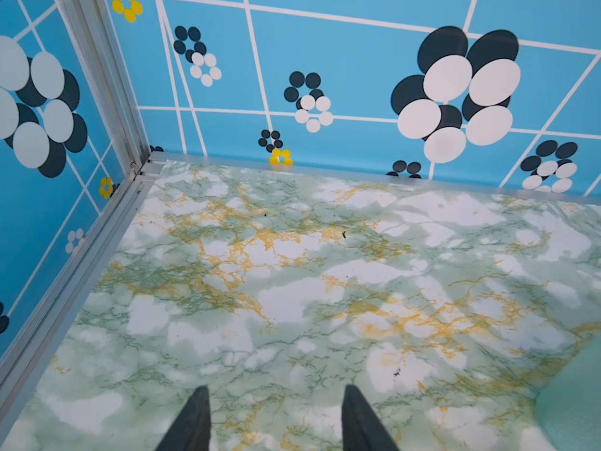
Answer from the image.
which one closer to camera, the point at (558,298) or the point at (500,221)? the point at (558,298)
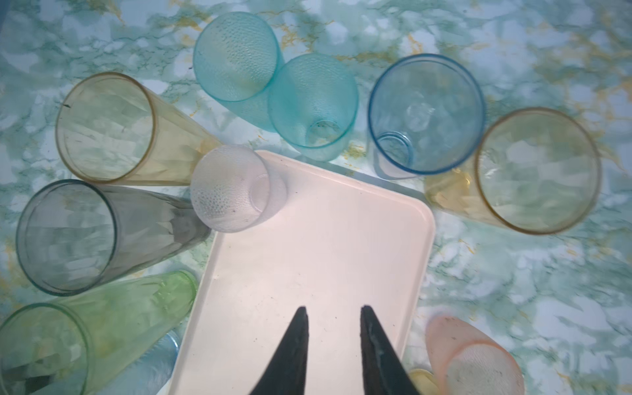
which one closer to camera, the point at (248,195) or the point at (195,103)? the point at (248,195)
